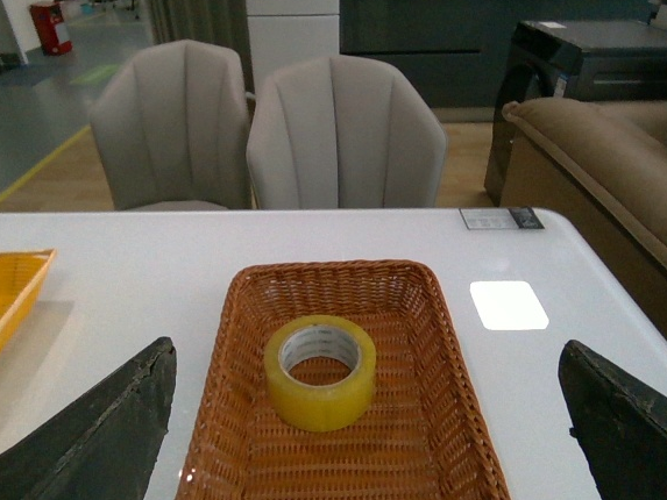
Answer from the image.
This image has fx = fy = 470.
Question: the depth at point (534, 211)?
Answer: 853 mm

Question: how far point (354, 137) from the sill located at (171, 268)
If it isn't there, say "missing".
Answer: missing

Question: Find the brown basket and give the pixel. If it isn't there, say "missing".
Answer: (434, 430)

